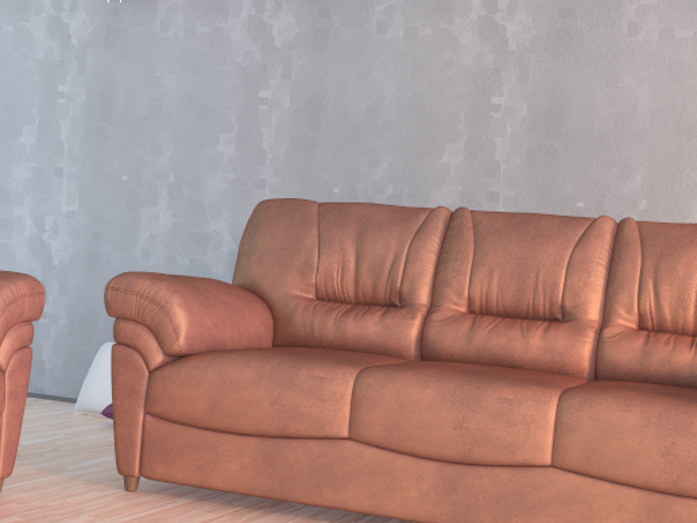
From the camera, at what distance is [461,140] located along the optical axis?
5004mm

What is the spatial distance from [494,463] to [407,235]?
1114 mm

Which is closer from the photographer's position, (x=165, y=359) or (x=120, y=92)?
(x=165, y=359)

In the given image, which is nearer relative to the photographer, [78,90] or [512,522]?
[512,522]

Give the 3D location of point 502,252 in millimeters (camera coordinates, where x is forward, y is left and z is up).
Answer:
(3884, -497, 28)

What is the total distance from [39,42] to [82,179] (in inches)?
28.0

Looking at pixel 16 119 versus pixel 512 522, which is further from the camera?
pixel 16 119

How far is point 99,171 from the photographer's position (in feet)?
18.3

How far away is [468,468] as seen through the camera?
3.16 meters

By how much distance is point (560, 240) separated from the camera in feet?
12.7

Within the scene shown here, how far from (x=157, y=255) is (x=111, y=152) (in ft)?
1.77

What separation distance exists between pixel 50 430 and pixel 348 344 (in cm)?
142

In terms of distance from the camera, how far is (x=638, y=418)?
9.86 ft

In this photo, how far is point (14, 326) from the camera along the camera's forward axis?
3.31 meters

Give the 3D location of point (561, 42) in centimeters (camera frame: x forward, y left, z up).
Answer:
(488, -86, 88)

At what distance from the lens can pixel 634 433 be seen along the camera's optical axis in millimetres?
2997

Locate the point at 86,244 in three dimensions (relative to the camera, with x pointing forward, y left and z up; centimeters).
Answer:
(560, 123, 8)

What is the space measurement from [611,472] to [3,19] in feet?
13.2

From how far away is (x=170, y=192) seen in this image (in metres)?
5.46

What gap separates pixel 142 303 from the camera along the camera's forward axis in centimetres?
350

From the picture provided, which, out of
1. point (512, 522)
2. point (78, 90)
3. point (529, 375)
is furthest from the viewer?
point (78, 90)

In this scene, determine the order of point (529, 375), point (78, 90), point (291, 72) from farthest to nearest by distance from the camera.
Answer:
point (78, 90) > point (291, 72) > point (529, 375)

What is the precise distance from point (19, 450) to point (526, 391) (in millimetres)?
1888
